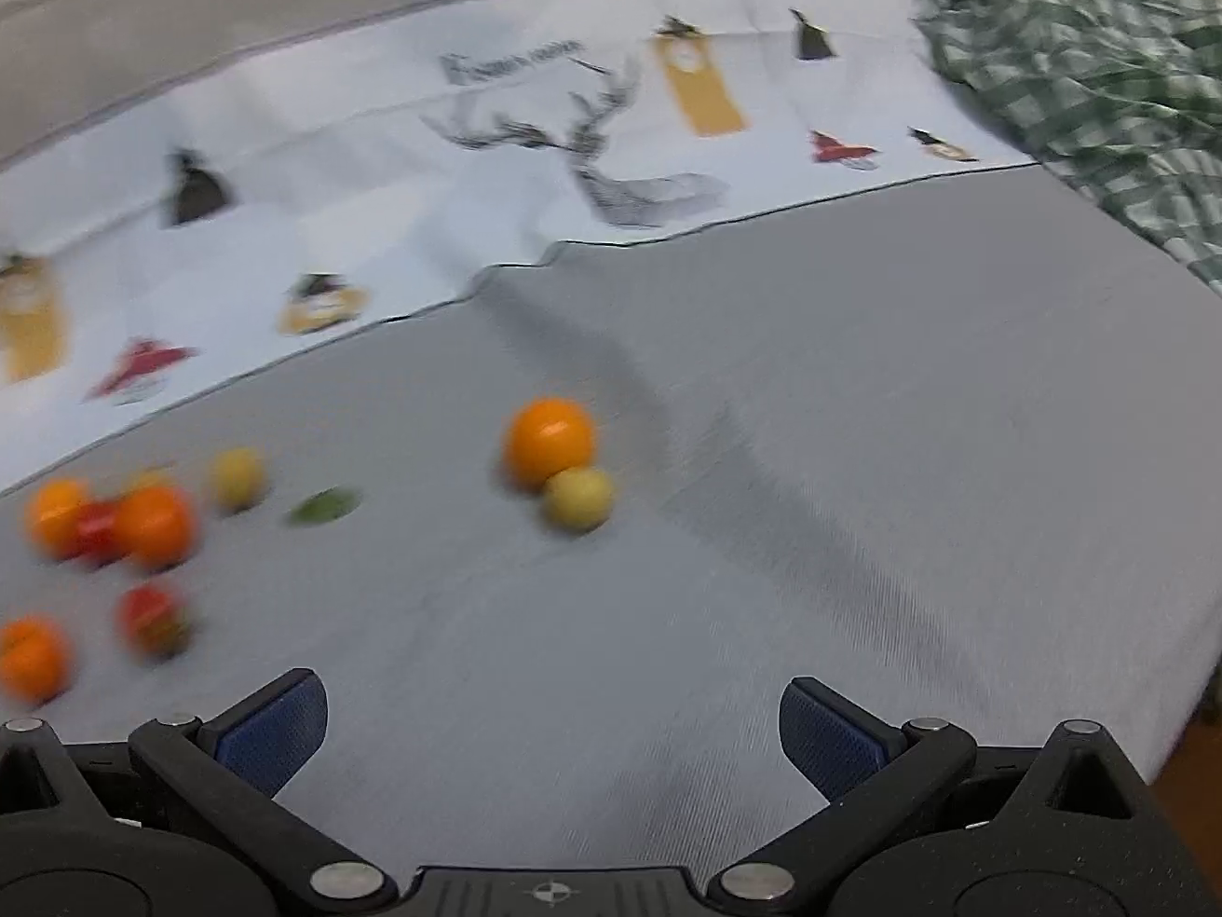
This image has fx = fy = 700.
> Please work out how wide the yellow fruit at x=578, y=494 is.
The yellow fruit at x=578, y=494: about 28 mm.
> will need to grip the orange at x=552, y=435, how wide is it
40 mm
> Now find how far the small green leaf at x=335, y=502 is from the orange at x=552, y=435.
Roughly 105 mm.
